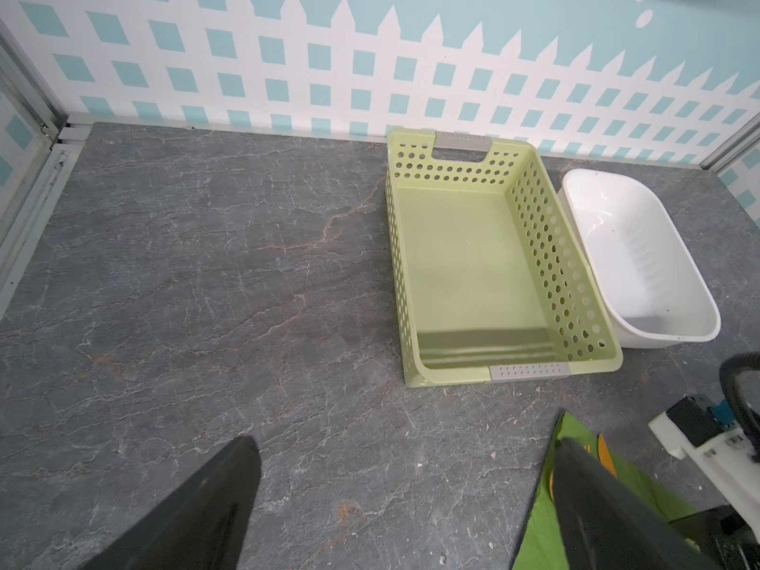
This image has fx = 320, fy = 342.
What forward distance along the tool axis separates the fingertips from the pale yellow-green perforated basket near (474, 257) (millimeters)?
332 mm
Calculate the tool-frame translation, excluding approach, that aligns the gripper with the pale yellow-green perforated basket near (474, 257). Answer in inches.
4.0 in to the right, 3.4 in down
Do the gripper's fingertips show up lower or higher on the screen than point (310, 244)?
lower
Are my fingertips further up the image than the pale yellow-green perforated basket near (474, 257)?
no
